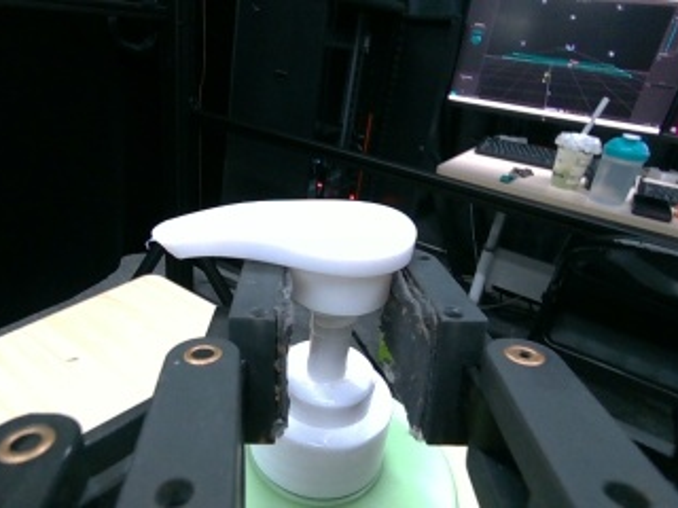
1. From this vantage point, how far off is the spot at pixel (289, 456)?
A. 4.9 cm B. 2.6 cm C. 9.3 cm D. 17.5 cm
C
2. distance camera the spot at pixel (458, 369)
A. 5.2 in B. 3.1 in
B
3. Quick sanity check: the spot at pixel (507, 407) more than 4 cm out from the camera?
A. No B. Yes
B
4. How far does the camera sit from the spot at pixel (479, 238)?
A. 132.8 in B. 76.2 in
B
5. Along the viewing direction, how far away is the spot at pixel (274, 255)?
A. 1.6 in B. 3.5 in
B
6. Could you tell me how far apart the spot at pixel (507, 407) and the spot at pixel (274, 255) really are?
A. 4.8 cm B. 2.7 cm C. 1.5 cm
A
